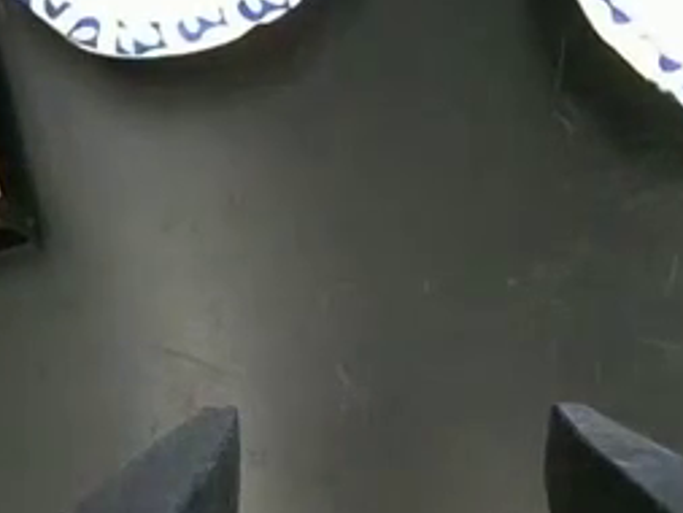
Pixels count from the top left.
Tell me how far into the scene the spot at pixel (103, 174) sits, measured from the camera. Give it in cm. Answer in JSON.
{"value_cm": 39.7}
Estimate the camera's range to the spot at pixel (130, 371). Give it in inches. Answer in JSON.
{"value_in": 14.9}
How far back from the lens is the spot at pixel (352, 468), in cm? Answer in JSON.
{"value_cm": 36.9}
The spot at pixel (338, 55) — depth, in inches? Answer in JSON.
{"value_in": 16.0}
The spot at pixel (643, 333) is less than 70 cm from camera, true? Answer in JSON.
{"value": true}
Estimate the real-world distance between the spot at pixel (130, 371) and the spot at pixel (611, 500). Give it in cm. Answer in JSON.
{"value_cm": 31.4}
